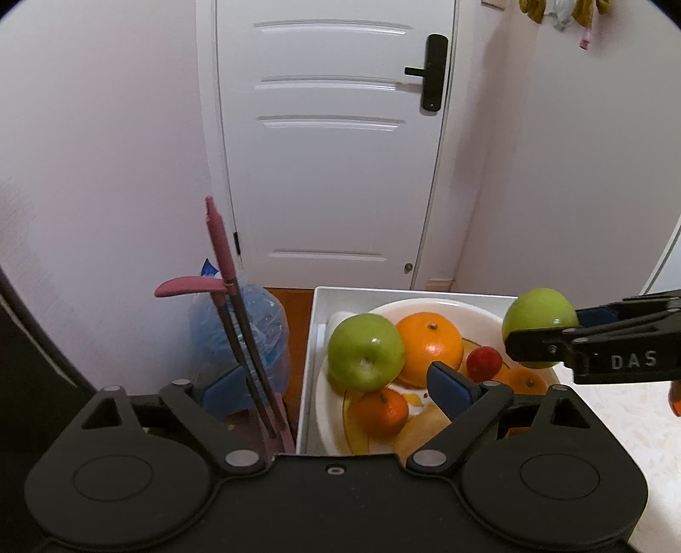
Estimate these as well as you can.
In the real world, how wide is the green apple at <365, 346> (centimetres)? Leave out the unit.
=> 4.8
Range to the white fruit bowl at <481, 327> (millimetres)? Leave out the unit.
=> 271
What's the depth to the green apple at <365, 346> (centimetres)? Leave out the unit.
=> 18.8
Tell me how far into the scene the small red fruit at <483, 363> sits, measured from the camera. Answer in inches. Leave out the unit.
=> 8.9
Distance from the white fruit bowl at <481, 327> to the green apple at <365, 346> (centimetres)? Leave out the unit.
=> 14.2
